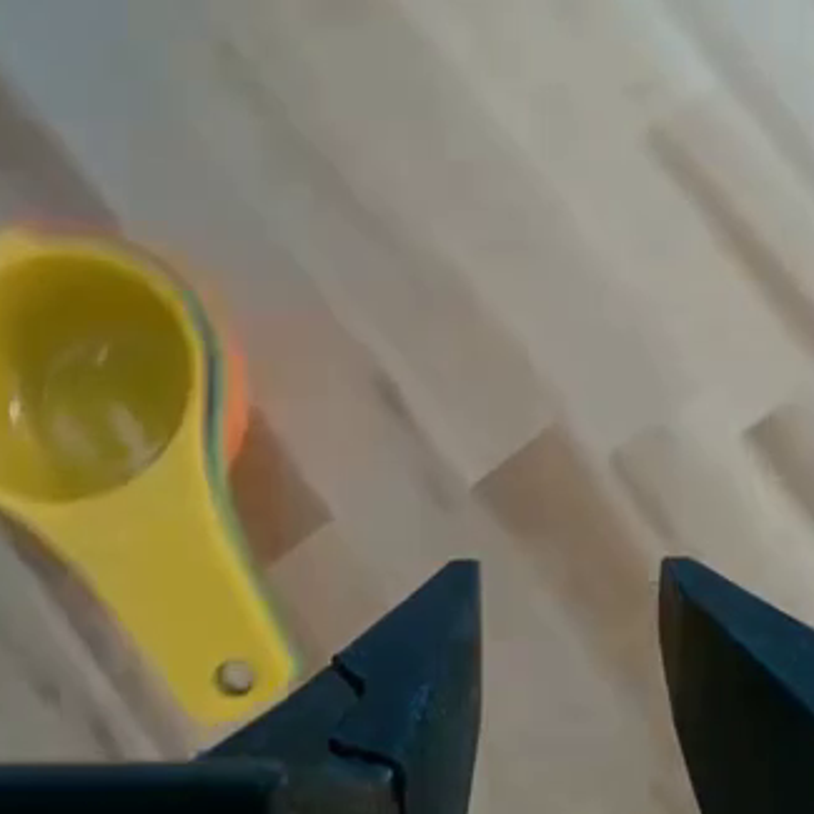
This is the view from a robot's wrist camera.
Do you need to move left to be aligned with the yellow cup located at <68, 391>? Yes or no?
yes
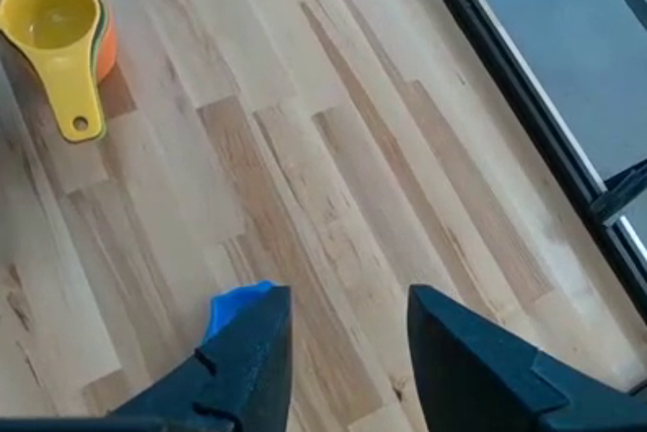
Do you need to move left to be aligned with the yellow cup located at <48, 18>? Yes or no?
yes
